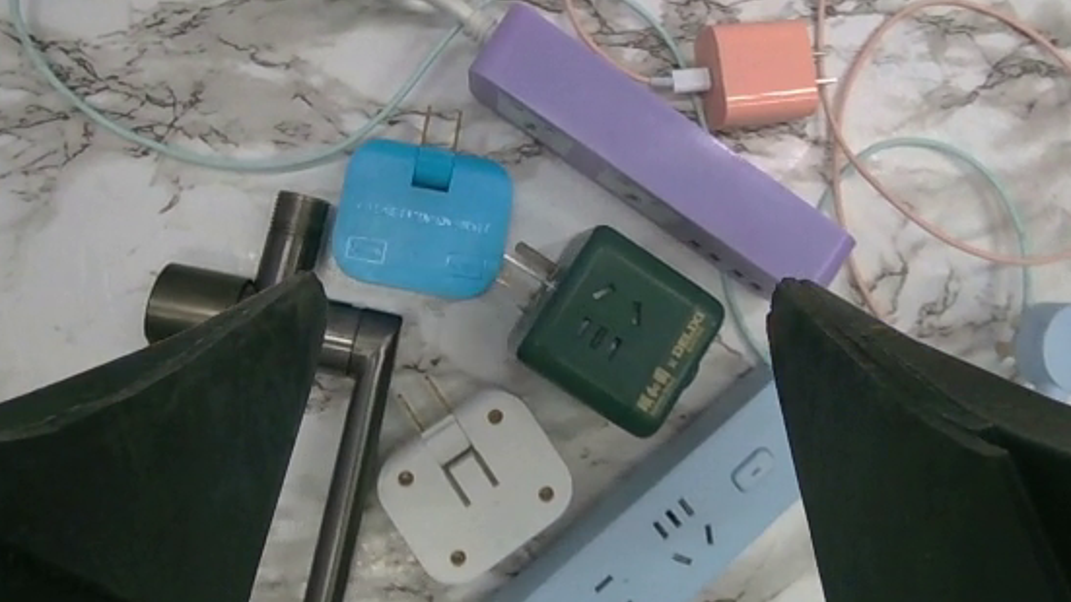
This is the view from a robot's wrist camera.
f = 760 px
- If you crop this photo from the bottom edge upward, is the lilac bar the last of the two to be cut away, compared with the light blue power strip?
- yes
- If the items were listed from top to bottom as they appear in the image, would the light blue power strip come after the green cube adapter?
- yes
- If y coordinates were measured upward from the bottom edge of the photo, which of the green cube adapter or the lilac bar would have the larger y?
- the lilac bar
